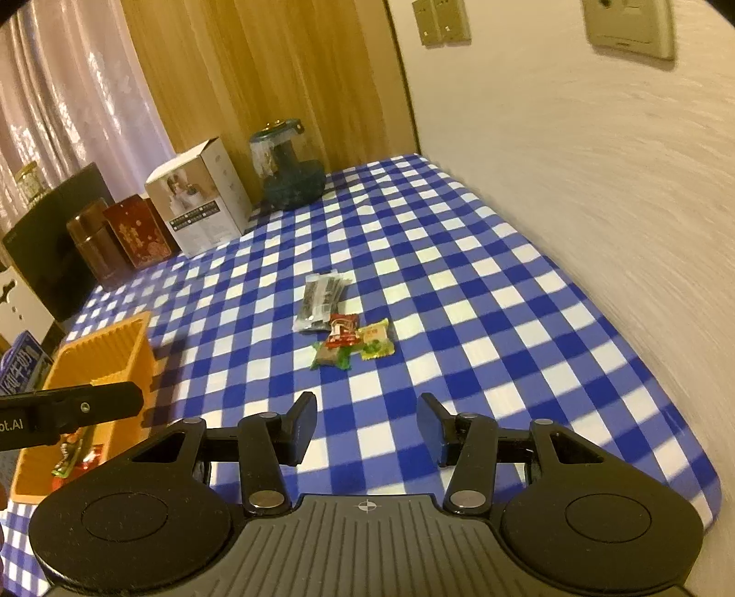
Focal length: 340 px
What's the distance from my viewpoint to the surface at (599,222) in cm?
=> 25.6 centimetres
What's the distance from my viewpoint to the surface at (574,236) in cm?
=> 30.4 centimetres
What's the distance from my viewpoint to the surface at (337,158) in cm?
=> 69.1 centimetres
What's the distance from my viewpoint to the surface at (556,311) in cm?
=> 30.7 centimetres
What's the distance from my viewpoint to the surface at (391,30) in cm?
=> 51.5 centimetres
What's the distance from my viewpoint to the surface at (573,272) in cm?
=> 32.7 centimetres
